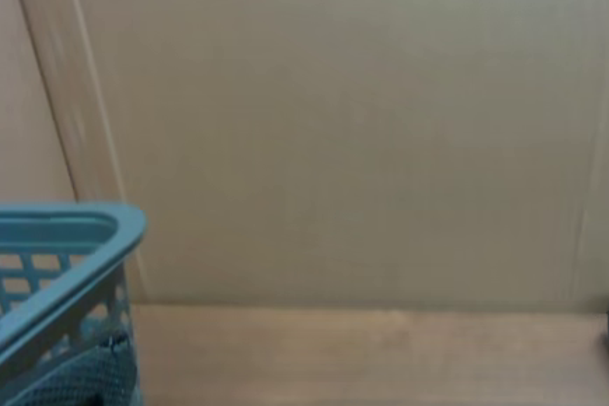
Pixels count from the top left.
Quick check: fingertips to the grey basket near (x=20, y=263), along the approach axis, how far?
Roughly 24.9 cm.
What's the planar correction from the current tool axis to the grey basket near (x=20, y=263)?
Go 29.7 cm left and 15.1 cm down.
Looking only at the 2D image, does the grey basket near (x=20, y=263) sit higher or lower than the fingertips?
In the 2D image, the grey basket near (x=20, y=263) appears higher than the fingertips.
